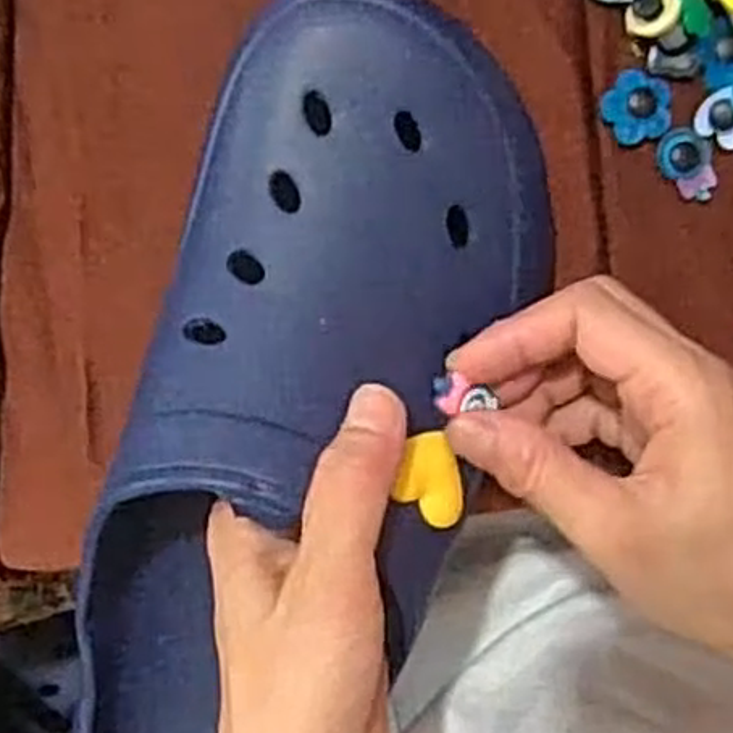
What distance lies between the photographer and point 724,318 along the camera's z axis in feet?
1.264

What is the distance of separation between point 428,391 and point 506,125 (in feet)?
0.291

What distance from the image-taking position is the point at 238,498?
28.9 cm

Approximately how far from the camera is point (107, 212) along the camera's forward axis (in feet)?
1.286

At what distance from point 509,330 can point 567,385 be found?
38mm

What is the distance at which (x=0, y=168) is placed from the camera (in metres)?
0.387

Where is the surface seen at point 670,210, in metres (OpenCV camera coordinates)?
(0.111, -0.057, 0.387)

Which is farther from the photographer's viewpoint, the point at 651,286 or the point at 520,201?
the point at 651,286

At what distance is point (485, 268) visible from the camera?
12.98 inches

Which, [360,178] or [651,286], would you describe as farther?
[651,286]

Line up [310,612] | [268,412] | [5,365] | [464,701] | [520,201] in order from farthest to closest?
[464,701]
[5,365]
[520,201]
[268,412]
[310,612]

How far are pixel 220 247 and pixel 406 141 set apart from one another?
0.205ft

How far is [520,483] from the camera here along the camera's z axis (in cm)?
30.3

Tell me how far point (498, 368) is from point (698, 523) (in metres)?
0.073

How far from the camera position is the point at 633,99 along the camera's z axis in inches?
15.02

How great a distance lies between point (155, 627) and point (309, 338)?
0.403 ft

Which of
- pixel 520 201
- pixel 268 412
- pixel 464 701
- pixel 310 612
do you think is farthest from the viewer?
pixel 464 701

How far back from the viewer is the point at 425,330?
1.038 feet

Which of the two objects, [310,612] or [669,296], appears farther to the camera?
[669,296]

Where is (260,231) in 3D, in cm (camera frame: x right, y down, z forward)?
(-3.0, -3.8, 31.6)

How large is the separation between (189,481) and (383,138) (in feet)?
0.376

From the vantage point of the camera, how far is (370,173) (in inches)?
12.59

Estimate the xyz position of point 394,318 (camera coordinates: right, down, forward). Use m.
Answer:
(0.009, -0.014, 0.314)
